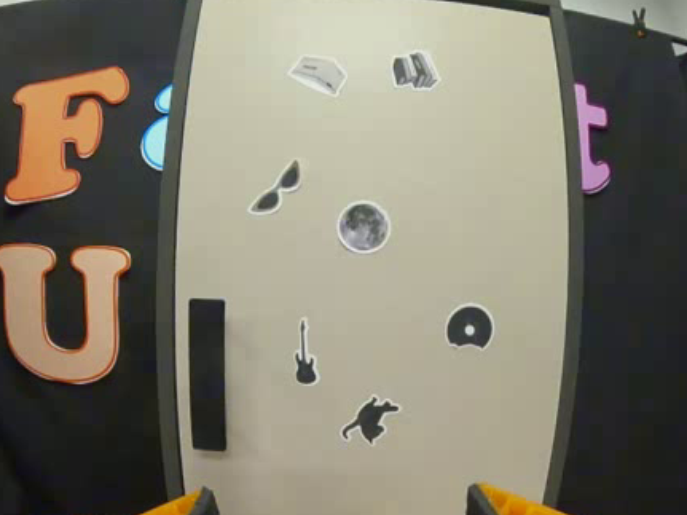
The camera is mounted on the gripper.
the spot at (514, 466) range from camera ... 0.368 m
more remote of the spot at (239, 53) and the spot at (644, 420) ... the spot at (644, 420)
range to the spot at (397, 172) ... 0.369 m
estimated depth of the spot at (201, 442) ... 0.348 m
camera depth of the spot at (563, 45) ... 0.385 m
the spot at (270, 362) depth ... 0.358 m
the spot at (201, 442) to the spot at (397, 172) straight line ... 0.265 m
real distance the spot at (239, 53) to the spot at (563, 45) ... 0.267 m
